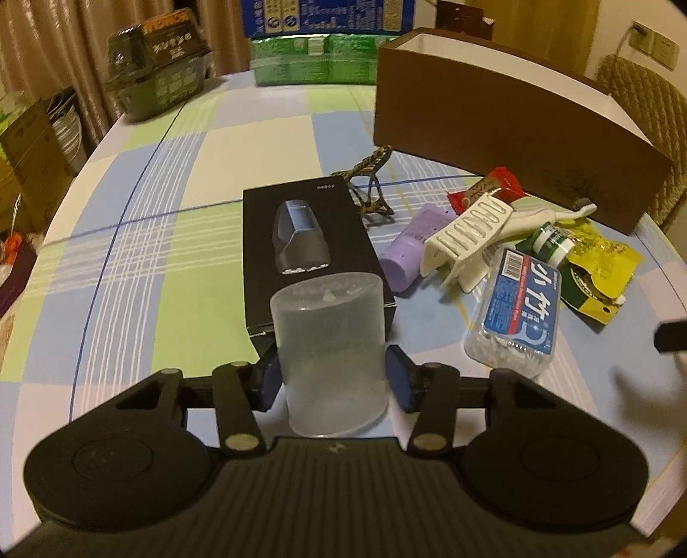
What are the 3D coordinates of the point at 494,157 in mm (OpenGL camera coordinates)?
(163, 120, -289)

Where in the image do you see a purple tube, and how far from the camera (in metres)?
[408,248], 0.208 metres

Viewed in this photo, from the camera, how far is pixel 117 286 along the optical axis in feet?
0.734

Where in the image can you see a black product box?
(300, 231)

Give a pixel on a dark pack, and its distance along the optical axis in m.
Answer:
(164,64), 0.370 m

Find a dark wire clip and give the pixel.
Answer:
(369, 188)

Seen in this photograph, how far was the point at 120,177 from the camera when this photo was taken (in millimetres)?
325

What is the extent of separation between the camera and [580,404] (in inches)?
6.10

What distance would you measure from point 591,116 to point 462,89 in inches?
5.20

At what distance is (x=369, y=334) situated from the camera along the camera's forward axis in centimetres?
13.2

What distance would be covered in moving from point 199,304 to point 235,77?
1.755ft

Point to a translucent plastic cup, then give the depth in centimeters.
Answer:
(330, 347), 12.6 centimeters

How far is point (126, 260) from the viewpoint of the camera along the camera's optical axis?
241 mm

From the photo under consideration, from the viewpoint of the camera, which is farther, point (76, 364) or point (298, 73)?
point (298, 73)

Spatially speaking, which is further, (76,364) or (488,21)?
(488,21)

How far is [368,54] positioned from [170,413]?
539 mm

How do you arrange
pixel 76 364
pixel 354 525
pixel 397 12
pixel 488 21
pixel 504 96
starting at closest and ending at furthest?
pixel 354 525
pixel 76 364
pixel 504 96
pixel 397 12
pixel 488 21

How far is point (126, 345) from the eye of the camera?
18.9 centimetres

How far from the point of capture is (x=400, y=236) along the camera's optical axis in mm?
221

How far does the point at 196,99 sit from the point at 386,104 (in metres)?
0.372

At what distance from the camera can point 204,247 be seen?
250 millimetres

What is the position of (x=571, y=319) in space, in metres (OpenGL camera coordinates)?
(0.182, -0.036, -0.198)
